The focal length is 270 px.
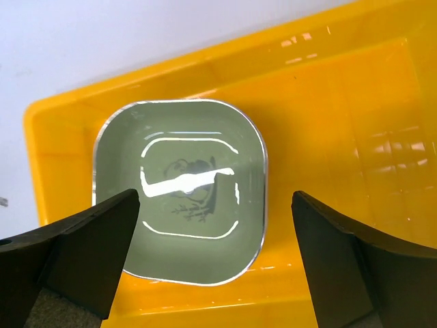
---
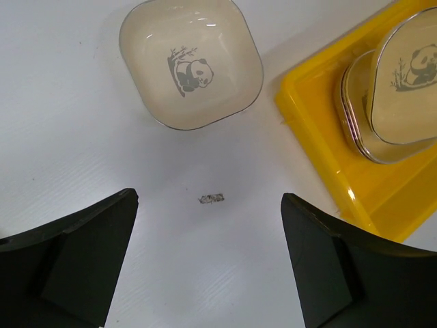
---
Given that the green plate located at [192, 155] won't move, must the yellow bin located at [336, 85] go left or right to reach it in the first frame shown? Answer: left
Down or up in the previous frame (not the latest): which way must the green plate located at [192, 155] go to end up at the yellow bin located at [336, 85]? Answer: up
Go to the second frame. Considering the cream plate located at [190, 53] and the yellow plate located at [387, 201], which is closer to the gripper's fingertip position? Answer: cream plate
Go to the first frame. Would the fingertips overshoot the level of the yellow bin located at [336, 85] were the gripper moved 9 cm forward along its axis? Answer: no
